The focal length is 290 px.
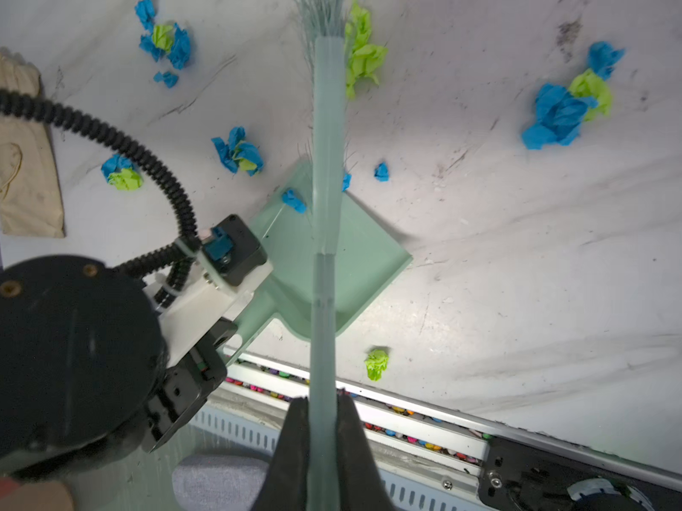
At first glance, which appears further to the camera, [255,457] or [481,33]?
[255,457]

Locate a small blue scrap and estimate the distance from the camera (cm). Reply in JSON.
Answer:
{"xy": [293, 201], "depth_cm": 30.2}

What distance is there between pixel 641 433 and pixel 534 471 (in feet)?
0.306

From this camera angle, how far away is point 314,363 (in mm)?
88

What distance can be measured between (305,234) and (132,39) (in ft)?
0.997

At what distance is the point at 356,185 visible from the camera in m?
0.292

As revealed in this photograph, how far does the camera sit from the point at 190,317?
0.177 meters

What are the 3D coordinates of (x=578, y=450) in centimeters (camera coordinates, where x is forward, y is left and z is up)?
(29.2, -22.0, -17.0)

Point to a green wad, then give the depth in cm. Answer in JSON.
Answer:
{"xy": [362, 62], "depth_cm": 25.3}

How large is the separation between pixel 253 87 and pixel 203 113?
0.069m

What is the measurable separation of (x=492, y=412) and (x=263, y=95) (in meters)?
0.385

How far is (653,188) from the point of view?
0.243 meters

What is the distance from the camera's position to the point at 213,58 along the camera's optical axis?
0.301 m

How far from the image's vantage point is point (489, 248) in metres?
0.277

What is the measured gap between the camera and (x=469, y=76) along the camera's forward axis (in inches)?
10.02

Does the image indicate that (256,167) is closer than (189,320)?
No

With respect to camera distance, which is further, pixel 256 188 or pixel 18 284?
pixel 256 188

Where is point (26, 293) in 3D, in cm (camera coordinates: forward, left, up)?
(8.2, 9.8, -1.1)

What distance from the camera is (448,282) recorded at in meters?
0.290
